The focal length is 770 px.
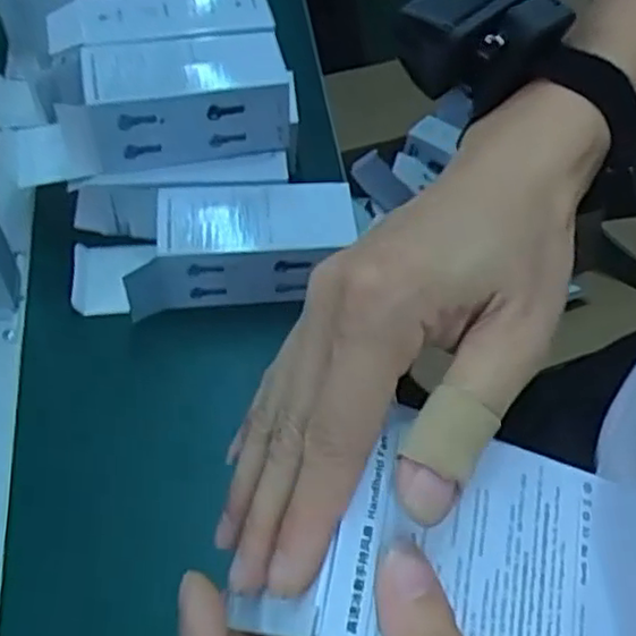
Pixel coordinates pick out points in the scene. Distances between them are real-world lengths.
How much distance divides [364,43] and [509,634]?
148.8 centimetres

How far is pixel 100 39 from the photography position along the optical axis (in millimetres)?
608

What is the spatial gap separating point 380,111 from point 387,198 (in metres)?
0.21

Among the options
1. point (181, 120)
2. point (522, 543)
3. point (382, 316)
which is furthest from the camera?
point (181, 120)

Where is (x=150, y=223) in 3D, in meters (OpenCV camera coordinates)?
(-0.145, -0.082, 0.663)

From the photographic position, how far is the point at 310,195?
25.05 inches

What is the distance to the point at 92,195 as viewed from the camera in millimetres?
648

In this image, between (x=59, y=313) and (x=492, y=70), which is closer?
(x=492, y=70)

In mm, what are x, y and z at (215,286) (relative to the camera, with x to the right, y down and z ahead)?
(-83, -26, 627)

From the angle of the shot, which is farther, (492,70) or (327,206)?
(327,206)

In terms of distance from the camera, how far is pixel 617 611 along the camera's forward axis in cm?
24.8

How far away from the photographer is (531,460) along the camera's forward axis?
0.26 m

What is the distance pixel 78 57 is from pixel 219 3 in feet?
0.41

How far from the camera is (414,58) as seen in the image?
0.886 ft

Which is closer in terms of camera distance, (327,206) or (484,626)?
(484,626)

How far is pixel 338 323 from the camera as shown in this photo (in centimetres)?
21.5

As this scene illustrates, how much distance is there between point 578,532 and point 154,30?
20.53 inches

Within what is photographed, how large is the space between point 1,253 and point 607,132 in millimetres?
511

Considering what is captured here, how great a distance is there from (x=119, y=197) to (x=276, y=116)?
145 mm

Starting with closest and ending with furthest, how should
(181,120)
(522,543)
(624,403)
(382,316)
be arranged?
(382,316), (522,543), (624,403), (181,120)

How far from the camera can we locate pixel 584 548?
25.2 cm

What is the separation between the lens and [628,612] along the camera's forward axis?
0.25m

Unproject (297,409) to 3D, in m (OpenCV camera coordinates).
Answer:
(-0.006, 0.027, 0.229)
